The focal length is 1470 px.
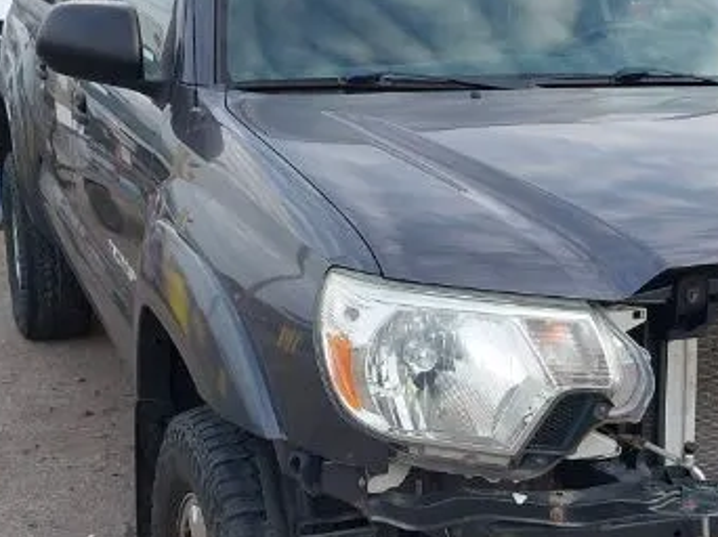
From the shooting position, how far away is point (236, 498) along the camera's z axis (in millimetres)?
2795

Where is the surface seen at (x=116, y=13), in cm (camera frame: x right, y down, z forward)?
(-57, -60, 353)

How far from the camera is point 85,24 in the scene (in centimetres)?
352

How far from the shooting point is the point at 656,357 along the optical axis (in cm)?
250

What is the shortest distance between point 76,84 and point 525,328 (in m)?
2.64

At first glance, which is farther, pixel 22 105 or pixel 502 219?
pixel 22 105

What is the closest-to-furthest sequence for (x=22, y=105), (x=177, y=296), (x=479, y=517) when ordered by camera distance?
(x=479, y=517) < (x=177, y=296) < (x=22, y=105)

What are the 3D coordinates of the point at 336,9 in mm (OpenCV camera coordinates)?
(-53, -652, 3717)

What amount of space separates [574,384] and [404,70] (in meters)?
1.43

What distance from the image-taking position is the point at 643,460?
8.25 feet

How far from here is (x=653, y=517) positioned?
2.40m

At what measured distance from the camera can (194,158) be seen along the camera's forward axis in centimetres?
329

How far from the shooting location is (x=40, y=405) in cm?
582

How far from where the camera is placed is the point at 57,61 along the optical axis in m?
3.58

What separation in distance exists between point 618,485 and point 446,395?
35cm

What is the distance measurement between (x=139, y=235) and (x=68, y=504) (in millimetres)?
1472

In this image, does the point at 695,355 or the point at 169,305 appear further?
the point at 169,305

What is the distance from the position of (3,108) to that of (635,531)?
5056 millimetres

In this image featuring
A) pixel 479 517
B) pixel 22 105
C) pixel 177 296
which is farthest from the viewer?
pixel 22 105

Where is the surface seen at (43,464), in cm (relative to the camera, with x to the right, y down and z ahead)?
(-110, 69, 520)

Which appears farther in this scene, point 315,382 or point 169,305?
point 169,305

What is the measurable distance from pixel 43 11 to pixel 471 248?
3740 mm

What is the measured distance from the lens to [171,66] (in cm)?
365
